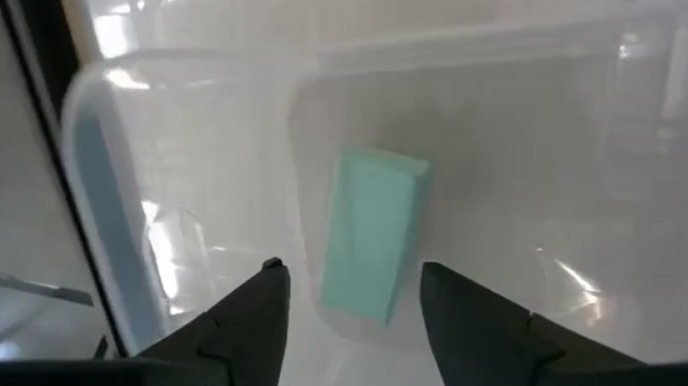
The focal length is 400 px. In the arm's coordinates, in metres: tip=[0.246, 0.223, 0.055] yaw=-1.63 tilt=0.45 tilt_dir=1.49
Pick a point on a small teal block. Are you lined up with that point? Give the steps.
Small teal block: pixel (379, 194)
Going straight down, the gripper lands at: (396, 229)
Gap right in the picture ≈ -0.007 m
Gap up in the picture ≈ 0.013 m
Picture right, in the arm's axes = (cos(yaw), sin(yaw)) = (cos(-1.63), sin(-1.63)) = (-0.059, -0.998)
Picture up, in the arm's axes = (-sin(yaw), cos(yaw)) = (0.998, -0.059)
Move = gap right · picture right + gap up · picture up = -0.007 · (-0.059, -0.998) + 0.013 · (0.998, -0.059) = (0.013, 0.006) m
New position = tip + move = (0.246, 0.223) + (0.013, 0.006) = (0.259, 0.229) m
Length of the move = √(0.013² + 0.006²) = 0.014 m
Lined up (within 0.02 m)? 0.014 < 0.02, so yes
